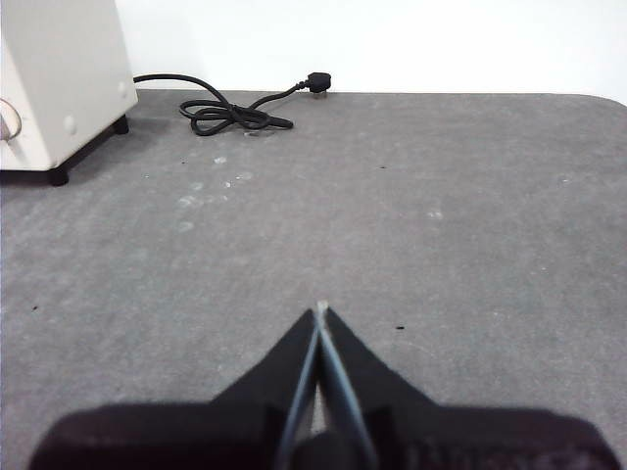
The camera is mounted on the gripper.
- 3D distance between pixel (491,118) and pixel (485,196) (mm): 236
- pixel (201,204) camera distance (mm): 419
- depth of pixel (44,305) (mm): 302
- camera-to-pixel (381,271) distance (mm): 336
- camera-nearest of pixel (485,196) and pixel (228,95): pixel (485,196)
